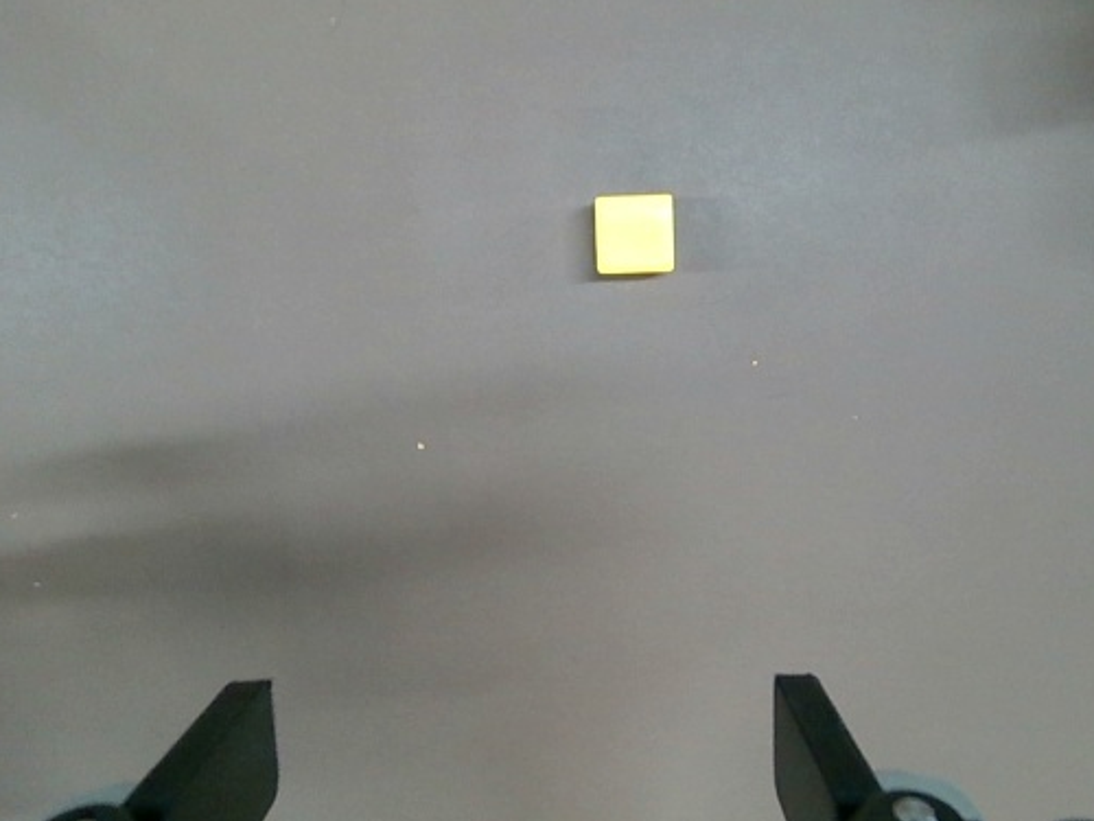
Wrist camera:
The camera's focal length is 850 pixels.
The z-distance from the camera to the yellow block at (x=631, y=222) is 545 mm.
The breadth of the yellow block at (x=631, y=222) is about 49 mm.
